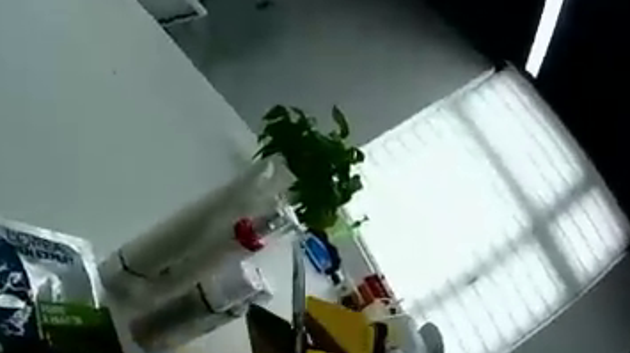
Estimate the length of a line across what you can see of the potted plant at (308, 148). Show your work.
Physical size ≈ 34.7 cm
Opposite edges: (279, 105), (345, 202)
Apparent size = sqrt((345 - 279)^2 + (202 - 105)^2) = 117 px
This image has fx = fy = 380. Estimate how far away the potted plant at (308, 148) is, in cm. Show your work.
Depth = focal length * physical size / apparent size = 380 * 34.7 / 117 = 112.7 cm
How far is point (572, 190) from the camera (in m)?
2.085
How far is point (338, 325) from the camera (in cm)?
17.2
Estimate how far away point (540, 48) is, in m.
1.900
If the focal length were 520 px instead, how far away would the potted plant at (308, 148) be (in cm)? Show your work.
Depth = focal length * physical size / apparent size = 520 * 34.7 / 117 = 154.2 cm
